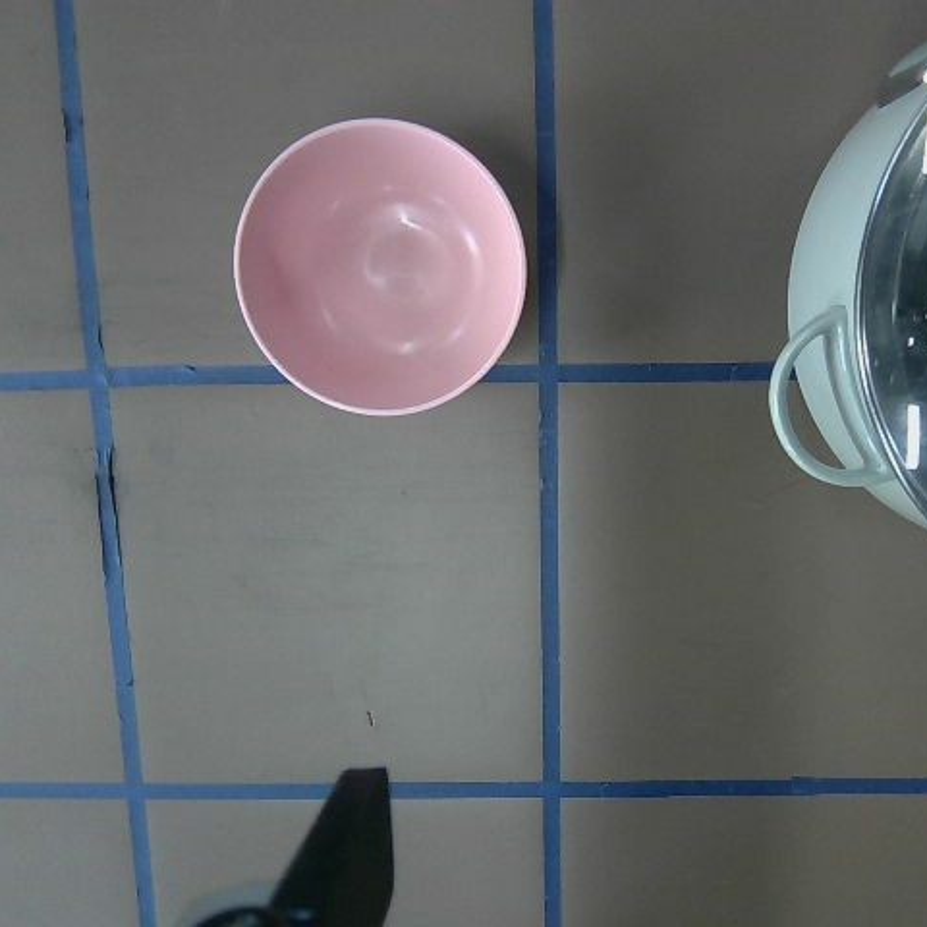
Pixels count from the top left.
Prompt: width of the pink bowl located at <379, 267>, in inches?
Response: 5.3 in

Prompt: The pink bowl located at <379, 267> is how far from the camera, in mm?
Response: 457 mm from the camera.

